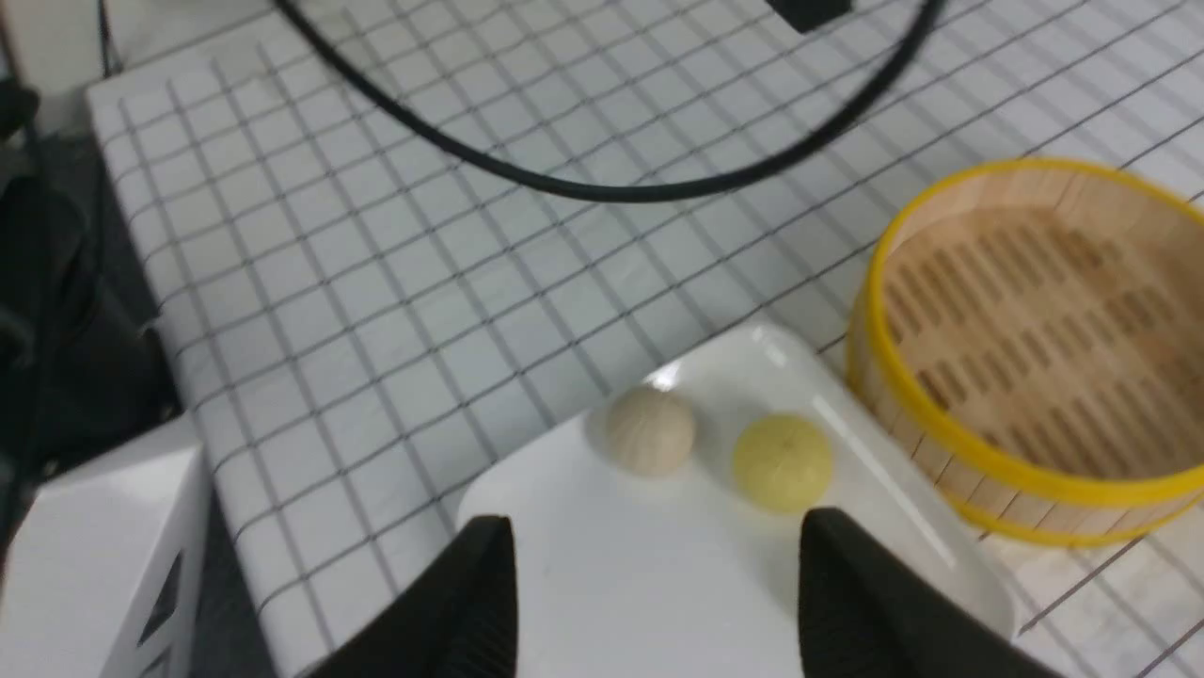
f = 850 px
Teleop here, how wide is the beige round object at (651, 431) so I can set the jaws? About 5.0cm.
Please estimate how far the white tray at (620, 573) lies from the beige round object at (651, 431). That's roughly 8.0cm.
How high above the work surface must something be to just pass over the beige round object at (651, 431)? It reaches 4.5cm.
